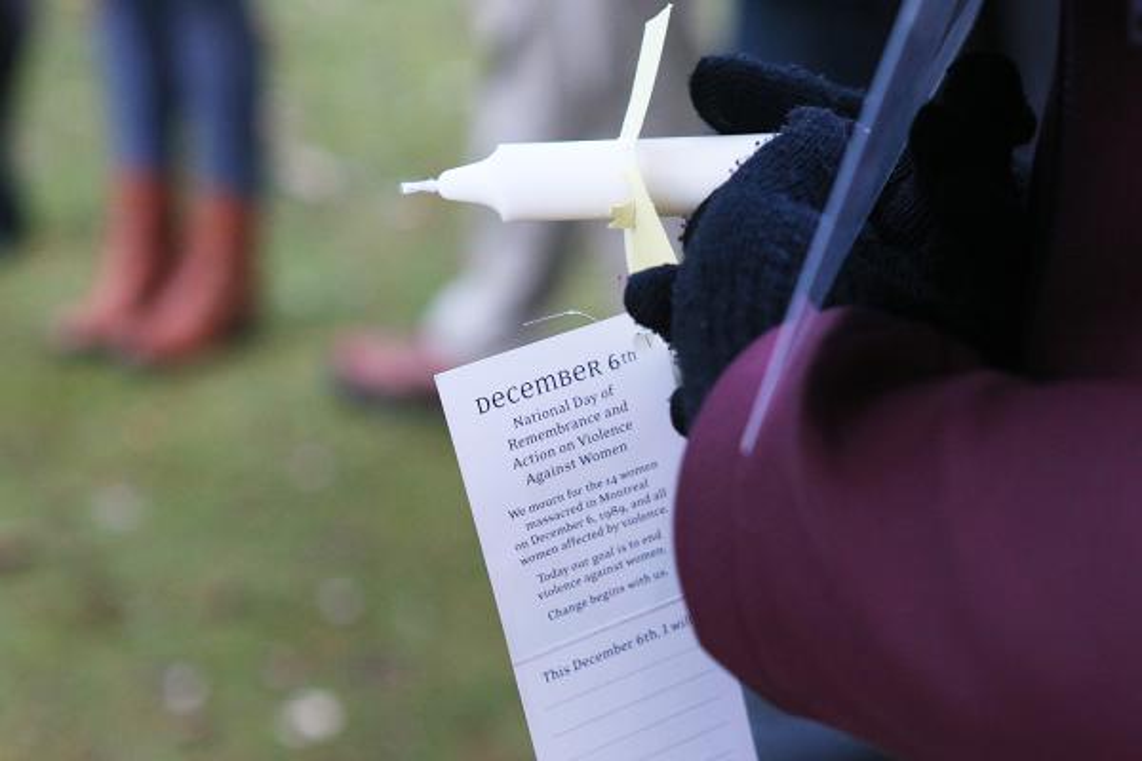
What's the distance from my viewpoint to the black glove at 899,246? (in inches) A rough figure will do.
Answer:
Around 38 inches.
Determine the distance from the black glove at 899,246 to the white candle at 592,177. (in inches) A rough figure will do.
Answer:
Around 5 inches.
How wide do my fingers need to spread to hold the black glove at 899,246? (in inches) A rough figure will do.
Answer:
Around 4 inches.
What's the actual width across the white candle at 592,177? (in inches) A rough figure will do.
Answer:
Around 1 inch.
